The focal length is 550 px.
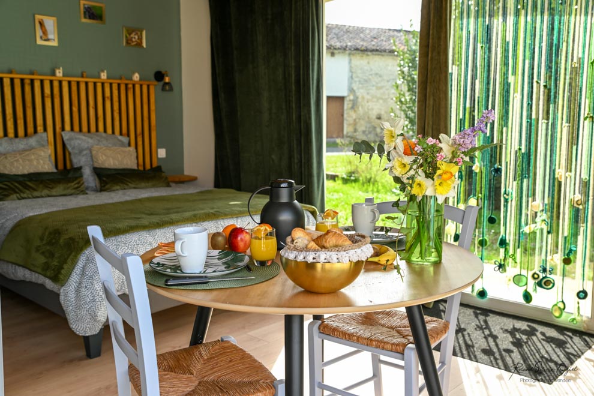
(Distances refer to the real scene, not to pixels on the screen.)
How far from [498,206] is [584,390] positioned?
1.24 meters

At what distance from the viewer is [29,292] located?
319 cm

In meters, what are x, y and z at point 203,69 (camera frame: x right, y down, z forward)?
(-0.93, -1.26, 5.41)

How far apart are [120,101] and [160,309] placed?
2.56m

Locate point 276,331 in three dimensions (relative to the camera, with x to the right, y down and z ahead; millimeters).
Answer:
(-115, 763, 3129)

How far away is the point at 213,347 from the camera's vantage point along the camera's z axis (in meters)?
1.72

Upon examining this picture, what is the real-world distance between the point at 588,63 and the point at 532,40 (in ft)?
1.12

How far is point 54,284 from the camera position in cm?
276

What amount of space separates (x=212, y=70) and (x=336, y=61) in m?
1.98

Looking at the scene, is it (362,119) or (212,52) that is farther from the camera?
(362,119)

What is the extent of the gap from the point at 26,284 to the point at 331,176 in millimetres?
3766

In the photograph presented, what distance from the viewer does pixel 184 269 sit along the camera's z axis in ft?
4.97

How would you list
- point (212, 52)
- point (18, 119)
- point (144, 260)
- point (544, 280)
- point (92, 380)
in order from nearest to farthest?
point (144, 260) → point (92, 380) → point (544, 280) → point (18, 119) → point (212, 52)

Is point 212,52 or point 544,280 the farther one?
point 212,52

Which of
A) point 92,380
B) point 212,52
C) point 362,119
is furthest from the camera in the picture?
point 362,119

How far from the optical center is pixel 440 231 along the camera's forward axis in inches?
66.7

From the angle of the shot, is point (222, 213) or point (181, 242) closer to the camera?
point (181, 242)

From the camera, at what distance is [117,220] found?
3043mm

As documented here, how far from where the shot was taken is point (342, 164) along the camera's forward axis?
6.32m

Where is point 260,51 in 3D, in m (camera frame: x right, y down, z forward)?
(-0.32, -1.28, 4.77)

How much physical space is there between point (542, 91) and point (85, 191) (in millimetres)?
3314

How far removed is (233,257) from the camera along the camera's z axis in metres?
1.69

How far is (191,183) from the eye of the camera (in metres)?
5.44
